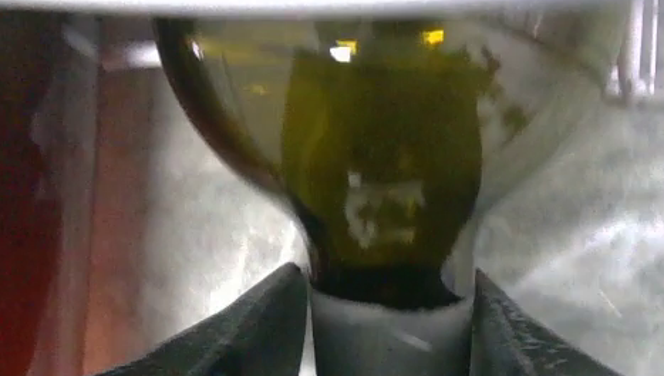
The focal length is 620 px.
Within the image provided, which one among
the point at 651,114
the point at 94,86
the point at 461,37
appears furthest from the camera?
the point at 94,86

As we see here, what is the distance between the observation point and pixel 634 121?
138 mm

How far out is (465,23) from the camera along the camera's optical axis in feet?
0.28

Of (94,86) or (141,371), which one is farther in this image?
(94,86)

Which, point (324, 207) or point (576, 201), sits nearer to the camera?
point (324, 207)

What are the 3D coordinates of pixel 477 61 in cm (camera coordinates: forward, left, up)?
(8.7, -2.1, 1.8)

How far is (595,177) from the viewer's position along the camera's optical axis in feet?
0.46

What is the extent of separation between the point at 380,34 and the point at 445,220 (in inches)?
1.25

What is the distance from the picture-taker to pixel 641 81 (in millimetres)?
136

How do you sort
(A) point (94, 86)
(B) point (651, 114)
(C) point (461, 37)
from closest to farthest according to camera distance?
(C) point (461, 37)
(B) point (651, 114)
(A) point (94, 86)

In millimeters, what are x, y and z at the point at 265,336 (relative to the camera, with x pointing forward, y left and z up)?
(111, 12, -27)

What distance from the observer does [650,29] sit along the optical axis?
0.13 meters

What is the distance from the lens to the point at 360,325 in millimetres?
103

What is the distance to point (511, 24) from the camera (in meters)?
0.09

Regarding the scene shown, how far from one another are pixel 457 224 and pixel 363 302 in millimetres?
20

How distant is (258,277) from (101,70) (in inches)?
2.46

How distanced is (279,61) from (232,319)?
4.6 centimetres

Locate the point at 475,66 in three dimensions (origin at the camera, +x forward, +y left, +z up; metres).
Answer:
(0.087, -0.021, 0.017)

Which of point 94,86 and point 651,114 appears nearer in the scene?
point 651,114

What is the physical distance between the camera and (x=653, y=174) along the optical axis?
13.8 cm

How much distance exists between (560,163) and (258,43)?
8.5 centimetres

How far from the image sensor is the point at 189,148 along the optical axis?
0.16 metres

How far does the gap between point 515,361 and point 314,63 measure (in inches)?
2.01
